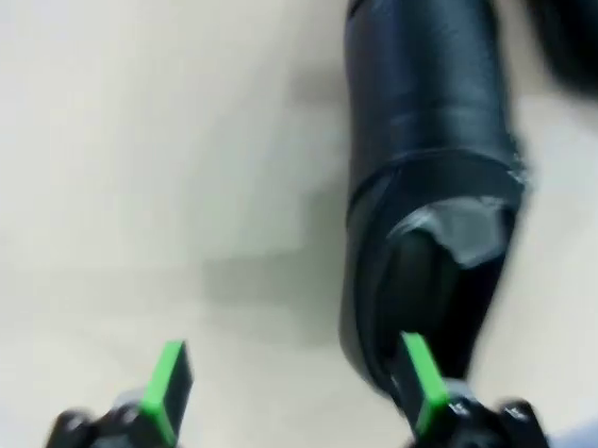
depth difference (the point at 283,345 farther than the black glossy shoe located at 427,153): 0.119 metres
